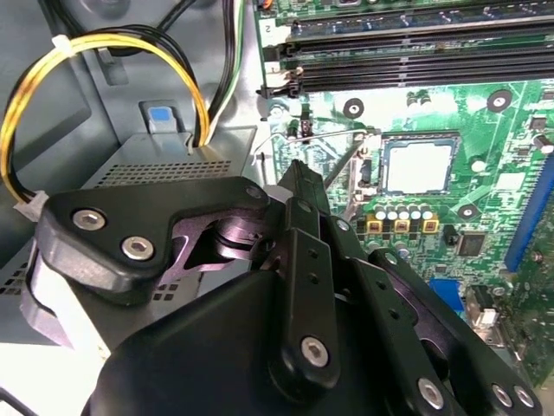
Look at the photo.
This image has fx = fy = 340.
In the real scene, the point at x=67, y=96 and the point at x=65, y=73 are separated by 0.5 inches, point to point.
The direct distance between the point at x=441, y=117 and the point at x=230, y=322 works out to 6.8 inches.
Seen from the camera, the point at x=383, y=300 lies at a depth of 3.5 inches.
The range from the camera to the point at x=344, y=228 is 5.0 inches.
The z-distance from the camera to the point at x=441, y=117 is 7.4 inches.
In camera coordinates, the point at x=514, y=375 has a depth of 3.5 inches.
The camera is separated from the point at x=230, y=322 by 2.8 inches.
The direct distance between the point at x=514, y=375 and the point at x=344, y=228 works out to 2.6 inches.
